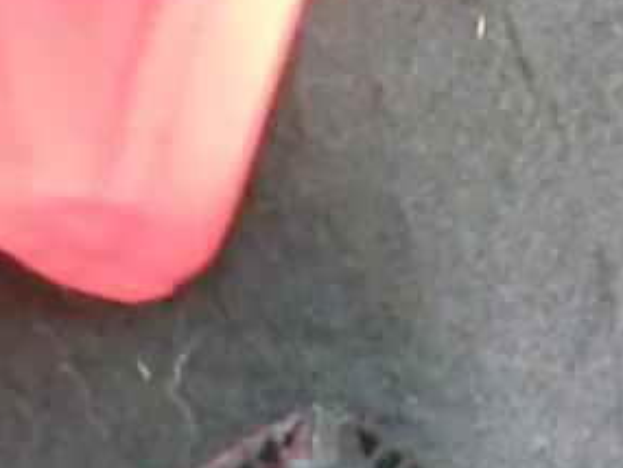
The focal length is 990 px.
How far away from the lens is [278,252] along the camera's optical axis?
0.138 meters

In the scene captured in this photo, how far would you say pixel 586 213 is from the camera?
5.17 inches

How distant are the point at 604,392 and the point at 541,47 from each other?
0.155ft

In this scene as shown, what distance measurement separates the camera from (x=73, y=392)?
0.141m

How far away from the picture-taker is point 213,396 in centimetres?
13.8

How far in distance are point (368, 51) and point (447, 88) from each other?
12 millimetres

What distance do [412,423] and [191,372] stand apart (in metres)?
0.031

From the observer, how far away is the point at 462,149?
0.135m

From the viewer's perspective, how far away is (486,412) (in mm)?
132

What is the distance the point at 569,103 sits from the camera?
133mm

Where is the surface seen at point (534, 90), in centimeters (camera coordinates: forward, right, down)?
(13.4, 3.0, -1.9)

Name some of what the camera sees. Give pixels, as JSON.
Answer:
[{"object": "red shirt", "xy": [12, 1]}]

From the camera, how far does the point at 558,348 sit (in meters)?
0.131

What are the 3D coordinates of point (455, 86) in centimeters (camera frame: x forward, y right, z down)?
(13.5, 2.0, -2.0)
